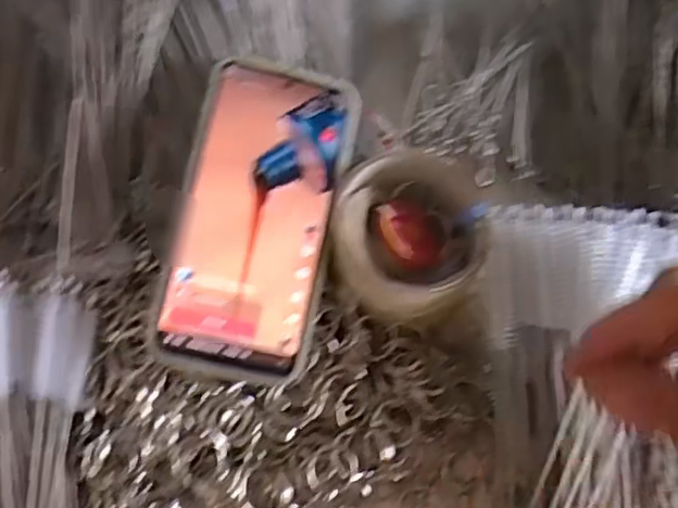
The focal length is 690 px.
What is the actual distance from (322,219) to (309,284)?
0.04m

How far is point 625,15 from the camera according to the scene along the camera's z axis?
0.43 metres

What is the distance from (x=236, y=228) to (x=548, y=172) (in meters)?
0.21

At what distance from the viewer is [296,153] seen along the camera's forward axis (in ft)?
1.20

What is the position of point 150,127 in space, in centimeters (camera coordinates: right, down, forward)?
(-10.3, -6.9, 37.6)

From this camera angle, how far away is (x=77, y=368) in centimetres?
34.6

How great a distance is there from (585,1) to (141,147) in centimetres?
28.6

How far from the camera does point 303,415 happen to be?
1.196 ft

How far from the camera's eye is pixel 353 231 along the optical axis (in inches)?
14.36

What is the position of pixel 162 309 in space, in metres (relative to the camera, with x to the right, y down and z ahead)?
(-0.088, 0.028, 0.343)

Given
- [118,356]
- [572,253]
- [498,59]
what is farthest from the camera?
[498,59]

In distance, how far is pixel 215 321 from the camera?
1.139ft

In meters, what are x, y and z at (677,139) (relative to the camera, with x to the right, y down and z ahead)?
(0.204, -0.069, 0.419)

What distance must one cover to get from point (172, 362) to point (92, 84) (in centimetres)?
15.5

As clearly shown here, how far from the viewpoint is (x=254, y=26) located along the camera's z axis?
38.1cm

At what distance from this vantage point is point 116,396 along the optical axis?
1.161ft

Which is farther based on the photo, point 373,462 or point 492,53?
point 492,53

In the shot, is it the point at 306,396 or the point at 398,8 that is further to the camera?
the point at 398,8

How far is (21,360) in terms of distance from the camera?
13.67 inches

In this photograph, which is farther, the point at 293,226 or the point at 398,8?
the point at 398,8

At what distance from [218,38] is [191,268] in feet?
0.42

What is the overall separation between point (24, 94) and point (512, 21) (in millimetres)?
303

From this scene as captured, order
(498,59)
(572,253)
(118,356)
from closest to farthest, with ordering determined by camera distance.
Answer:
(572,253), (118,356), (498,59)
